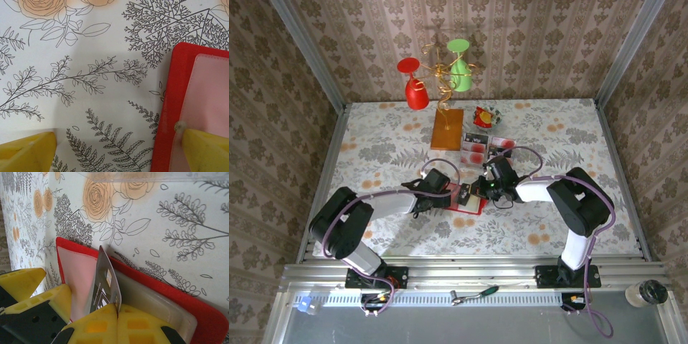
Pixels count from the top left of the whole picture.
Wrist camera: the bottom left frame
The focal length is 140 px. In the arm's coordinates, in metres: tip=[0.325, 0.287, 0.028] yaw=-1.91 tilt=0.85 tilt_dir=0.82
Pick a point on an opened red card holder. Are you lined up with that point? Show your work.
Opened red card holder: pixel (204, 315)
Where the gripper would land if lowered straight down: (127, 305)
Error right in the picture ≈ 0.047 m
Error up in the picture ≈ 0.010 m, after correcting for the viewing angle (in raw pixels, the point is below the landing spot)
Picture right, in the arm's axes = (cos(yaw), sin(yaw)) = (cos(-1.91), sin(-1.91)) = (-0.333, -0.943)
Picture up, in the arm's axes = (-sin(yaw), cos(yaw)) = (0.943, -0.333)
Move = error right · picture right + error up · picture up = 0.047 · (-0.333, -0.943) + 0.010 · (0.943, -0.333) = (-0.006, -0.048) m
Goal = tip + move = (0.325, 0.287) + (-0.006, -0.048) = (0.319, 0.239) m
Distance to move = √((-0.006)² + (-0.048)²) = 0.048 m
Lined up (within 0.02 m)? 0.048 ≥ 0.02, so no
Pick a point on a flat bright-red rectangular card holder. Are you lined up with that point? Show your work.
Flat bright-red rectangular card holder: pixel (200, 309)
Where the gripper would land if lowered straight down: (127, 305)
Error right in the picture ≈ 0.045 m
Error up in the picture ≈ 0.013 m, after correcting for the viewing angle (in raw pixels, the point is below the landing spot)
Picture right, in the arm's axes = (cos(yaw), sin(yaw)) = (cos(-1.91), sin(-1.91)) = (-0.333, -0.943)
Picture up, in the arm's axes = (-sin(yaw), cos(yaw)) = (0.943, -0.333)
Move = error right · picture right + error up · picture up = 0.045 · (-0.333, -0.943) + 0.013 · (0.943, -0.333) = (-0.003, -0.047) m
Goal = tip + move = (0.325, 0.287) + (-0.003, -0.047) = (0.322, 0.240) m
Distance to move = √((-0.003)² + (-0.047)²) = 0.047 m
Lined up (within 0.02 m)? 0.047 ≥ 0.02, so no
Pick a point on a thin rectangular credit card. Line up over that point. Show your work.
Thin rectangular credit card: pixel (105, 283)
Where the gripper would land if lowered straight down: (127, 305)
Error right in the picture ≈ -0.020 m
Error up in the picture ≈ 0.013 m
Picture right, in the arm's axes = (cos(yaw), sin(yaw)) = (cos(-1.91), sin(-1.91)) = (-0.333, -0.943)
Picture up, in the arm's axes = (-sin(yaw), cos(yaw)) = (0.943, -0.333)
Move = error right · picture right + error up · picture up = -0.020 · (-0.333, -0.943) + 0.013 · (0.943, -0.333) = (0.019, 0.015) m
Goal = tip + move = (0.325, 0.287) + (0.019, 0.015) = (0.344, 0.302) m
Distance to move = √(0.019² + 0.015²) = 0.024 m
Lined up already (within 0.02 m)? 0.024 ≥ 0.02, so no
